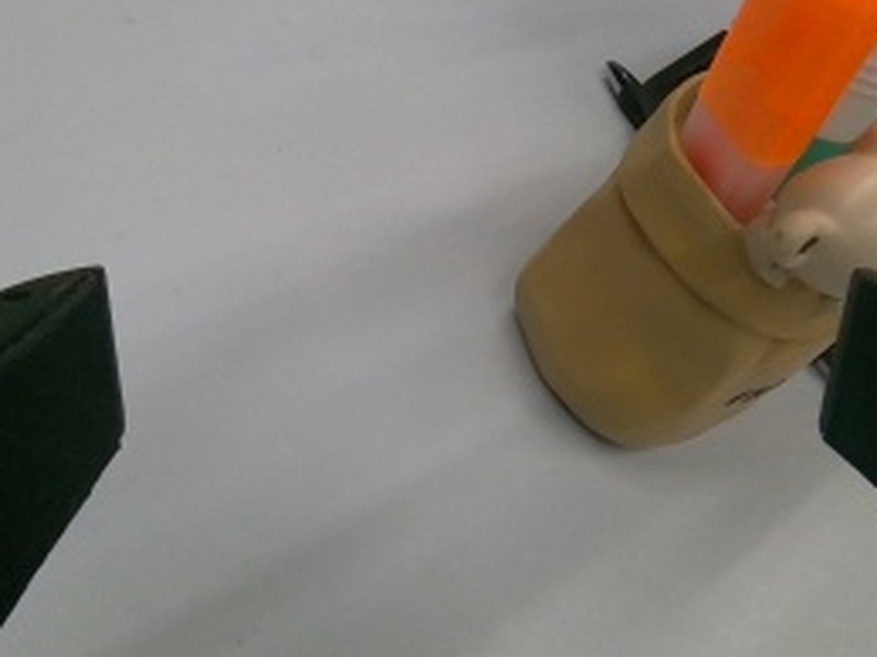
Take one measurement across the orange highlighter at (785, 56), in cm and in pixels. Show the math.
Real span ≈ 2.2 cm
Edge pixels: (736, 23), (839, 94)
Apparent span = √((839 - 736)² + (94 - 23)²) = 125 px
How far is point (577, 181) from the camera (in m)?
0.26
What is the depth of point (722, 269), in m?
0.15
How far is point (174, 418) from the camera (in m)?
0.18
